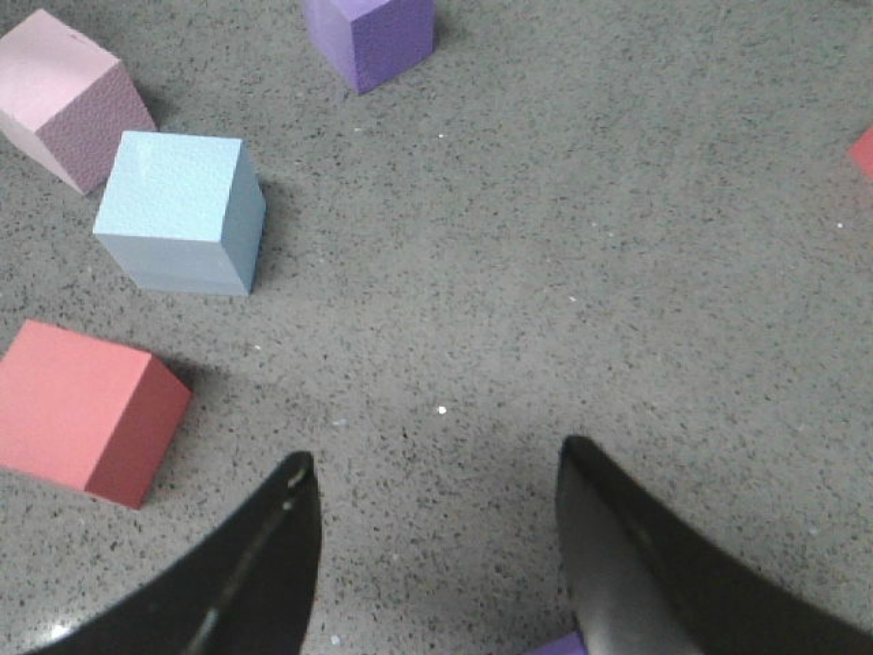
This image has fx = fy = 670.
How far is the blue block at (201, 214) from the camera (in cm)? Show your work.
True span ≈ 8.3 cm
Opposite edges: (102, 206), (262, 219)
Span in the image = √((262 - 102)² + (219 - 206)²) = 161 px
Depth = focal length · true span / span in the image = 670 · 8.3 / 161 = 34.5 cm
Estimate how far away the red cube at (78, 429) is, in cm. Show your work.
True span ≈ 6.1 cm
Opposite edges: (62, 483), (107, 342)
Span in the image = √((107 - 62)² + (483 - 342)²) = 148 px
Depth = focal length · true span / span in the image = 670 · 6.1 / 148 = 27.6 cm
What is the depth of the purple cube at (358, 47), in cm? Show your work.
True span ≈ 7.5 cm
Opposite edges: (317, 47), (433, 47)
Span in the image = 433 - 317 = 116 px
Depth = focal length · true span / span in the image = 670 · 7.5 / 116 = 43.3 cm
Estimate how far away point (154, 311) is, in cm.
36.7
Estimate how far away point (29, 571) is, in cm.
31.4
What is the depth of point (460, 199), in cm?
40.4
